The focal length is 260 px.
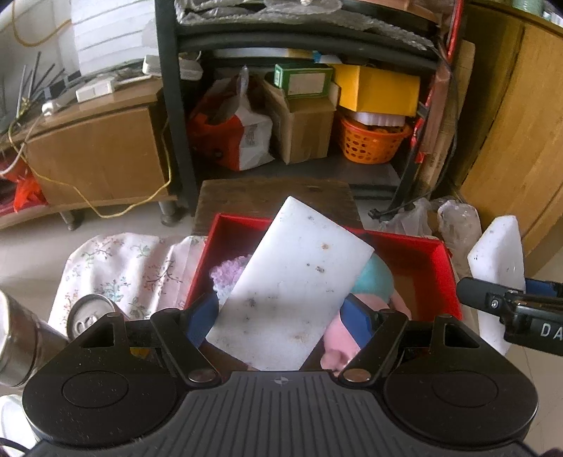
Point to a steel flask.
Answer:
(18,338)

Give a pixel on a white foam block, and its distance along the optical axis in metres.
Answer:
[292, 285], 0.132 metres

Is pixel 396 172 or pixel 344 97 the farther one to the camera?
pixel 396 172

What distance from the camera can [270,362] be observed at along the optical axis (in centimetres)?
13.0

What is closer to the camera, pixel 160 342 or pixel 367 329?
pixel 160 342

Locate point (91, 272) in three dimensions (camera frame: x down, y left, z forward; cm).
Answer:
(5.1, 27.0, 30.2)

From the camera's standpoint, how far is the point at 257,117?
0.56 m

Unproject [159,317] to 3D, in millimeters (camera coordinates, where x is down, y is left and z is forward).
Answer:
(30, 45, 87)

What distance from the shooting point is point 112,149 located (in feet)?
1.56

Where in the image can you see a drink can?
(92, 316)

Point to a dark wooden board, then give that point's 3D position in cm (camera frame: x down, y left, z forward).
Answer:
[274, 193], at (-7.5, 1.0, 44.9)

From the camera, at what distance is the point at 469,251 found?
0.48 m

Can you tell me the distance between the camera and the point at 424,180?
0.64 m

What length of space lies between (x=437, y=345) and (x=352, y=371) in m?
0.03

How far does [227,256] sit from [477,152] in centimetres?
75.1

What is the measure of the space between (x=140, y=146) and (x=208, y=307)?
50.7 cm

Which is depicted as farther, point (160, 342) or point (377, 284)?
point (377, 284)

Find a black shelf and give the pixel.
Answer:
(176,105)

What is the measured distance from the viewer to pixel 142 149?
492mm

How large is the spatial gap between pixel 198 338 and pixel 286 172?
60.3 cm

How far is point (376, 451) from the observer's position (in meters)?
0.04

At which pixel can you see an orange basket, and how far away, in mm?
(373, 141), 637 mm

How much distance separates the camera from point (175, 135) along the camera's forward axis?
48.2cm
